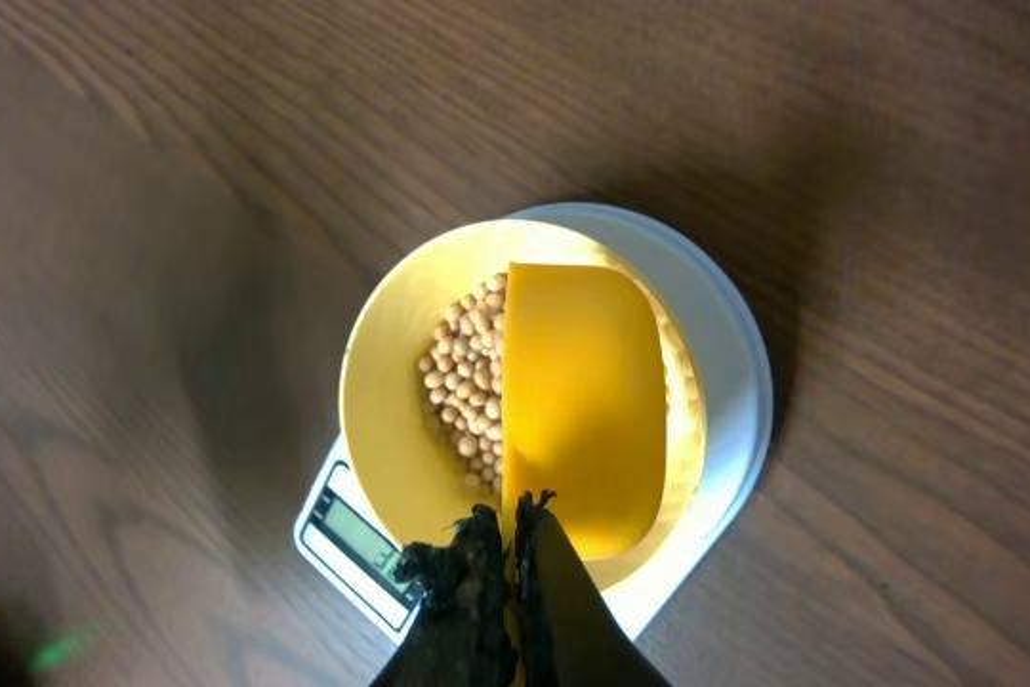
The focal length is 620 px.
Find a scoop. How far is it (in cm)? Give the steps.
Pixel: (582, 344)
Endpoints: (503, 410), (665, 412)
Size in pixels = √((665 − 503)² + (412 − 410)²) = 162 px
Physical size ≈ 3.1 cm
Distance = focal length × physical size / size in pixels = 620 × 3.1 / 162 = 11.9 cm
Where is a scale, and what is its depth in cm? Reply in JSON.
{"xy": [340, 537], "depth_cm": 29.3}
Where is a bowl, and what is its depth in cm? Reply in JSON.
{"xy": [409, 474], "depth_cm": 22.2}
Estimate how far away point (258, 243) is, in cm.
32.2
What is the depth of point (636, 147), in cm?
25.0
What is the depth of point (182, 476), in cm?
35.0
